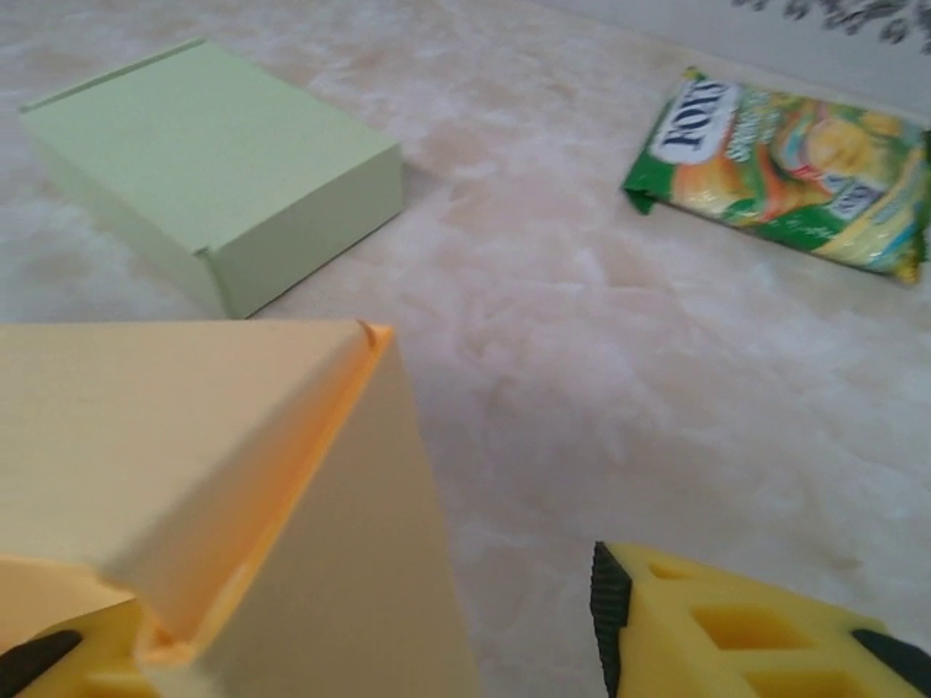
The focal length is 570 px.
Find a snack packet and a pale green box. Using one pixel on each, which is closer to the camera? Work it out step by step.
Snack packet: pixel (812, 175), depth: about 28.1 cm
Pale green box: pixel (237, 181), depth: about 23.9 cm
Depths: 23.9 < 28.1
Answer: pale green box
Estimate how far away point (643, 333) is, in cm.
25.2
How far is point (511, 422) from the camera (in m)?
0.22
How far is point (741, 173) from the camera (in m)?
0.28
